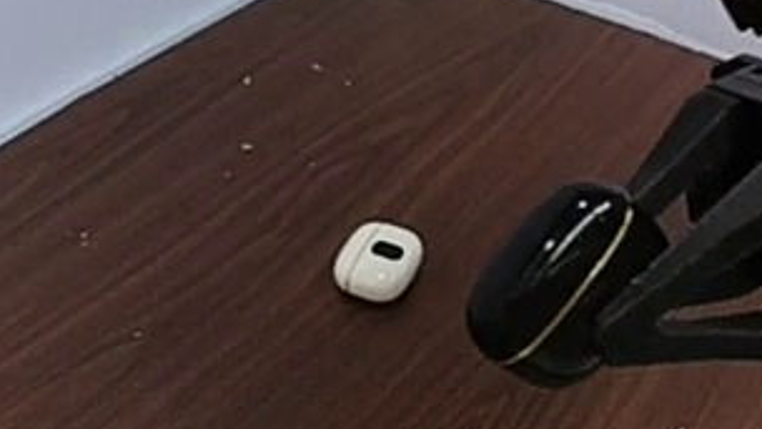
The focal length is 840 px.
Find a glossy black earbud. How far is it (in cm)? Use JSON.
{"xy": [575, 254], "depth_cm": 20.0}
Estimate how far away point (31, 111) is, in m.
0.640
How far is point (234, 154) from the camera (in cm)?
59.8
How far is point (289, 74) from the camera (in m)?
0.687
